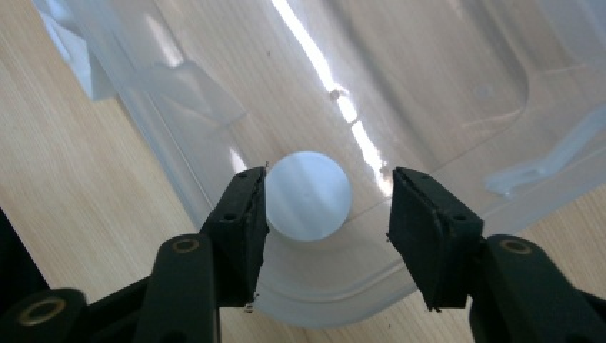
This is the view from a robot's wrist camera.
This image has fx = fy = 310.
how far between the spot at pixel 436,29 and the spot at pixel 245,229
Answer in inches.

That's roughly 7.2 inches.

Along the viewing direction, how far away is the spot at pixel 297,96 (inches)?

Depth: 7.6 inches.

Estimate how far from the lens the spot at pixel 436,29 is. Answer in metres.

Roughly 0.191 metres from the viewpoint.

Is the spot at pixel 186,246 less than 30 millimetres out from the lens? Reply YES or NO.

NO.

